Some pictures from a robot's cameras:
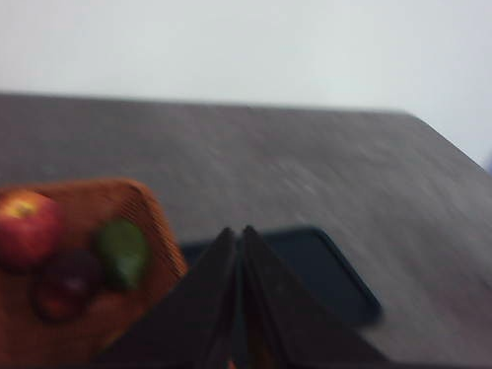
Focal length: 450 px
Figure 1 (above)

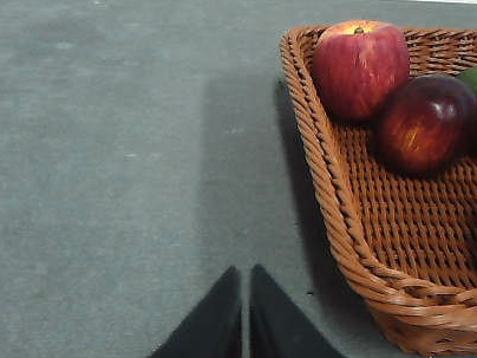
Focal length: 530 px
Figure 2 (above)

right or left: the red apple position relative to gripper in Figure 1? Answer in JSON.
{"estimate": "left"}
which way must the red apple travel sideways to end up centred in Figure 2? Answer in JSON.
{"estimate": "left"}
